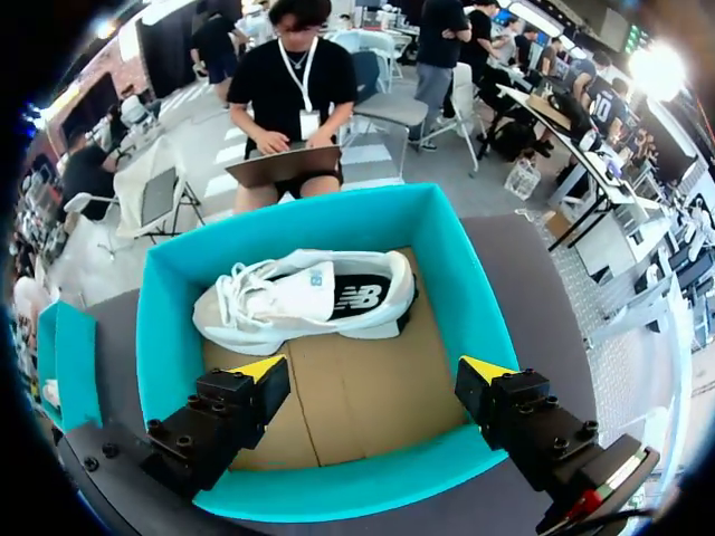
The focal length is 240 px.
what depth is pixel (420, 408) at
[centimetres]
~27.2 centimetres
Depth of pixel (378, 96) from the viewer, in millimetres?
~1303 millimetres
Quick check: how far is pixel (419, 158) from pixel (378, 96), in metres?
~0.592 metres
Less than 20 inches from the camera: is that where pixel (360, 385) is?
yes
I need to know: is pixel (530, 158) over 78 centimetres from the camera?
yes
